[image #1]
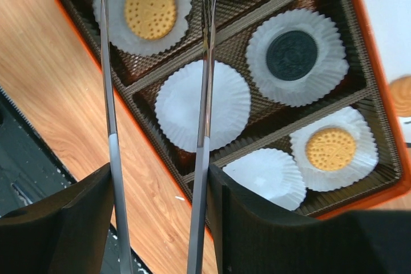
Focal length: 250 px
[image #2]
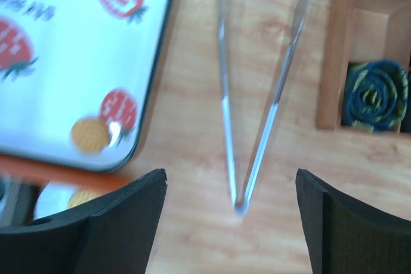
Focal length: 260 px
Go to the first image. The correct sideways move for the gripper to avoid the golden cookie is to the left.
